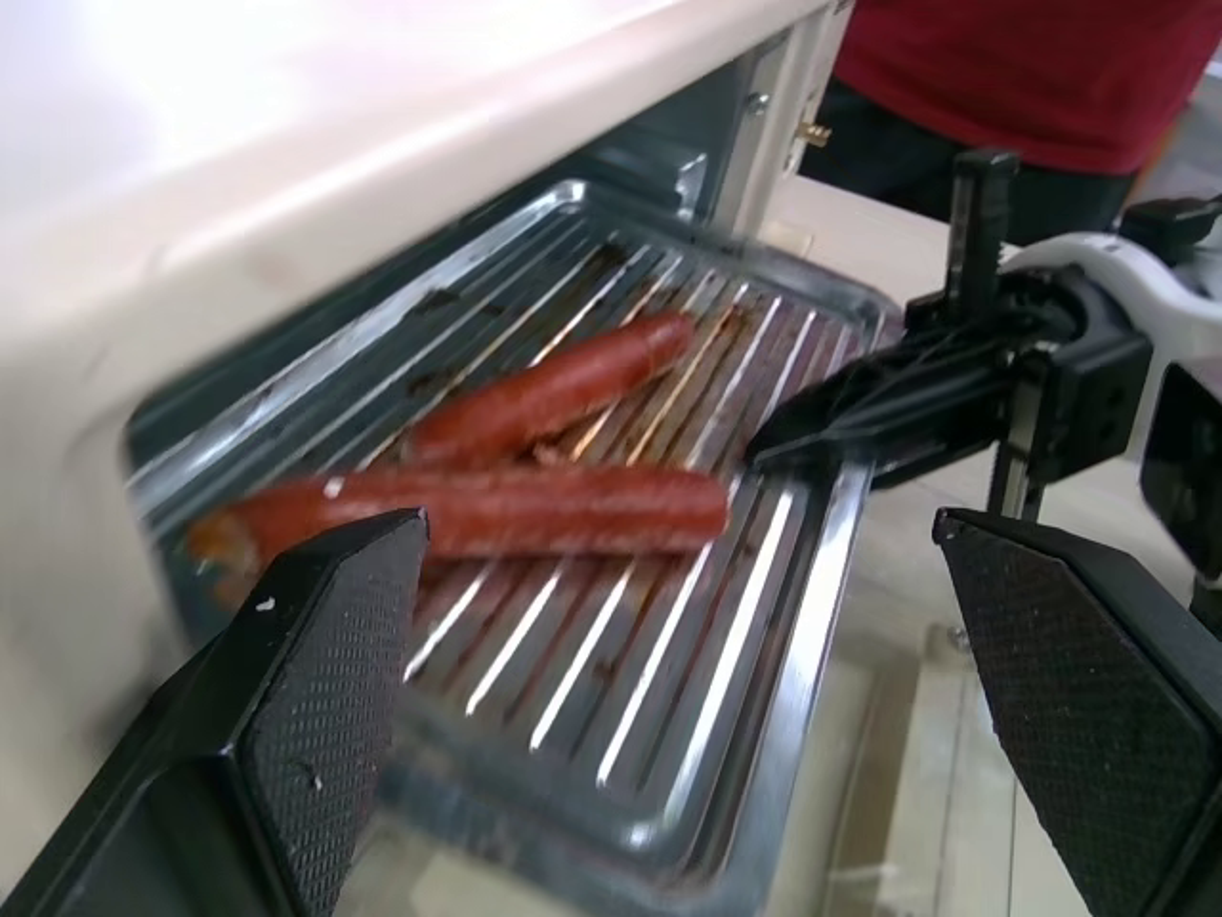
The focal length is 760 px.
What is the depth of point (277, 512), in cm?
15.2
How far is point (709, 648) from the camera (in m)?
0.166
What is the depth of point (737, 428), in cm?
21.4
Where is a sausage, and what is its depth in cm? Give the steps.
Position in the image: (482, 428)
Opposite edges: (533, 367), (560, 428)
Span in the image = √((560 - 533)² + (428 - 367)²) = 67 px
Real span ≈ 1.8 cm
Distance from the camera = focal length × real span / span in the image = 760 × 1.8 / 67 = 20.4 cm
